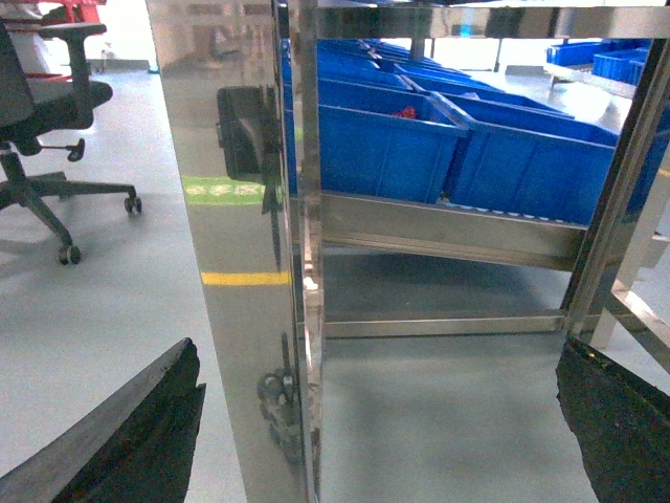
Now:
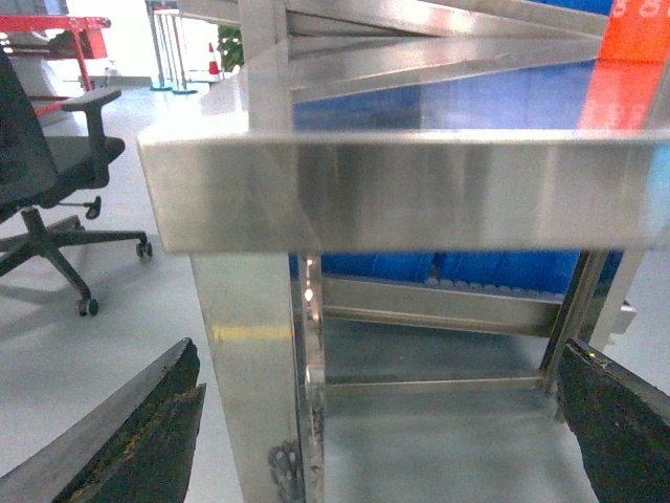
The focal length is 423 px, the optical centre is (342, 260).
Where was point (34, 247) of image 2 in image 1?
[13, 194]
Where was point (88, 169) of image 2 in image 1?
[69, 105]
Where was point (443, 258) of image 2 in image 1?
[454, 184]
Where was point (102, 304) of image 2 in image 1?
[84, 252]
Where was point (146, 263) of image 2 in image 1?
[134, 218]
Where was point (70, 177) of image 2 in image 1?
[48, 109]
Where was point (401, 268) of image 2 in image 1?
[408, 192]
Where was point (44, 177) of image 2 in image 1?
[19, 107]
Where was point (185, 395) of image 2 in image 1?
on the gripper
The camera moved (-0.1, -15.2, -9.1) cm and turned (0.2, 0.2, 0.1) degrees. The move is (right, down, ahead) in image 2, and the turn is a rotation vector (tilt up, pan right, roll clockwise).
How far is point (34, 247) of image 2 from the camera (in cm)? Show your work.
Same point in image 1: (13, 194)
Lens distortion: small
Corrected for the turn = (13, 194) rotated by (-0.2, -0.2, -0.1) degrees = (11, 196)
Parallax in y = 196 - 247 = -51 px
Pixels from centre = 196 - 260 = -64 px
Depth = (focal length * move down - pixels from centre * move ahead) / parallax = (423 * (-15.2) - (-64) * (-9.1)) / (-51) = (-6429.6 - 582.4) / (-51) = -7012 / (-51) = 137.5 cm
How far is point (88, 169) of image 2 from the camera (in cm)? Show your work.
Same point in image 1: (69, 105)
Lens distortion: small
Corrected for the turn = (69, 105) rotated by (-0.2, -0.2, -0.1) degrees = (67, 107)
Parallax in y = 107 - 169 = -62 px
Pixels from centre = 107 - 260 = -153 px
Depth = (focal length * move down - pixels from centre * move ahead) / parallax = (423 * (-15.2) - (-153) * (-9.1)) / (-62) = (-6429.6 - 1392.3) / (-62) = -7821.9 / (-62) = 126.2 cm
